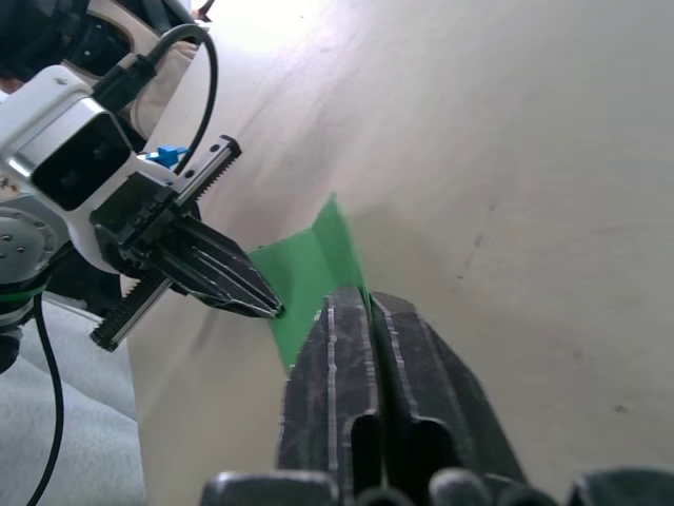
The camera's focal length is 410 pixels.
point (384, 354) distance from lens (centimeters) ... 7
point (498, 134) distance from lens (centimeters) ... 14
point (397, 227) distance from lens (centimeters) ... 15
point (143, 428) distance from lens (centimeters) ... 26
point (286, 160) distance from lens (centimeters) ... 25
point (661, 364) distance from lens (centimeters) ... 8
